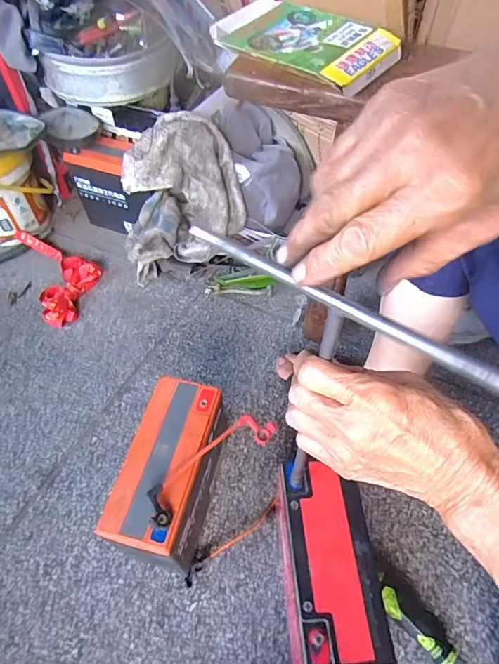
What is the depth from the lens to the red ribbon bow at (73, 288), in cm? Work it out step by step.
Edge pixels: (14, 237), (102, 274)
True span parallel to the image plane ≈ 18.1 cm
Span in pixels = sqrt((102 - 14)^2 + (274 - 237)^2) = 95 px
Focal length ≈ 440 px
Distance from the camera = focal length * true span / span in pixels = 440 * 18.1 / 95 = 83.8 cm
